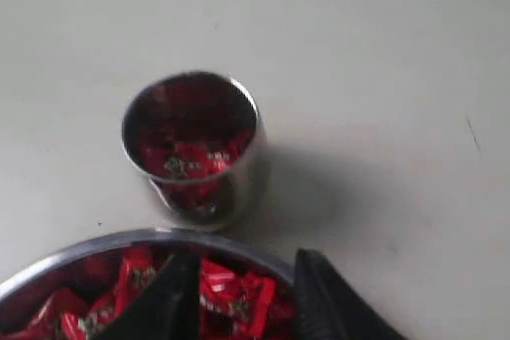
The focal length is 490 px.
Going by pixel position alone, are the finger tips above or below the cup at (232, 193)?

below

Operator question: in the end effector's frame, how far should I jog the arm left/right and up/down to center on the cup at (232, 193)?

0.006 m left / 0.030 m down

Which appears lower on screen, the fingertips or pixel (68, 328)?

pixel (68, 328)

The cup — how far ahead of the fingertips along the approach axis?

about 0.117 m

